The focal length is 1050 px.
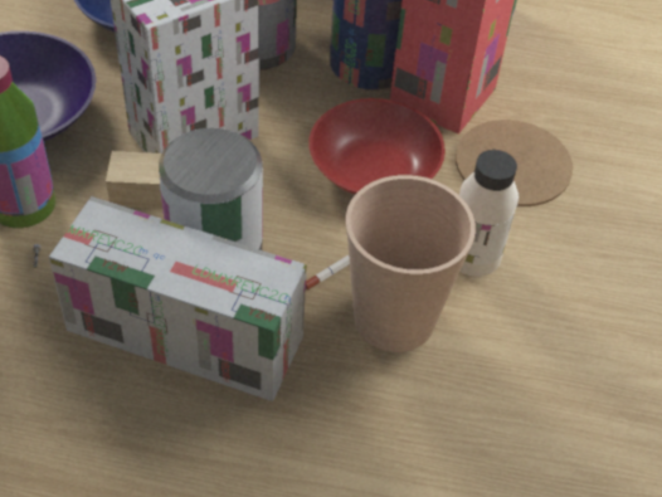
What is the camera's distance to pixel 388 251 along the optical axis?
79.3cm

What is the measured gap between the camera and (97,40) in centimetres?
99.3

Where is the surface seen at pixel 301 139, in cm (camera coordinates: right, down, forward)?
(-2.6, -9.6, 92.4)

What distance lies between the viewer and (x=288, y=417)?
746 mm

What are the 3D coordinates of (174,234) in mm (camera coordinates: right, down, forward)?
(-109, -10, 734)

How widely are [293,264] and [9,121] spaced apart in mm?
236

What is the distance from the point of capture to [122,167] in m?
0.850

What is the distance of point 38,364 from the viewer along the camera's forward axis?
764mm

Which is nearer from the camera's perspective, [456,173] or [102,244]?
[102,244]

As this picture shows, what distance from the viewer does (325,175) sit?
0.859 metres

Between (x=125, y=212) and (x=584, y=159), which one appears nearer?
(x=125, y=212)

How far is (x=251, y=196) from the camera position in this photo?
2.453 feet

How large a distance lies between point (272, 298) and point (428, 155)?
25.7 centimetres

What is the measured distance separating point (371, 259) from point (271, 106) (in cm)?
29.7

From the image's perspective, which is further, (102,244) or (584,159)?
(584,159)

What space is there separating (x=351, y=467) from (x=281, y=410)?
6.6 centimetres

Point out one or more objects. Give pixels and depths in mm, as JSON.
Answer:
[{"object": "cup", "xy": [404, 239], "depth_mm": 786}, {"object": "bottle", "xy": [490, 209], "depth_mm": 777}, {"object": "bowl", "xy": [375, 144], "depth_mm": 919}, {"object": "box", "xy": [188, 49], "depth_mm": 803}]

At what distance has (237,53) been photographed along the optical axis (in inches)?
32.93
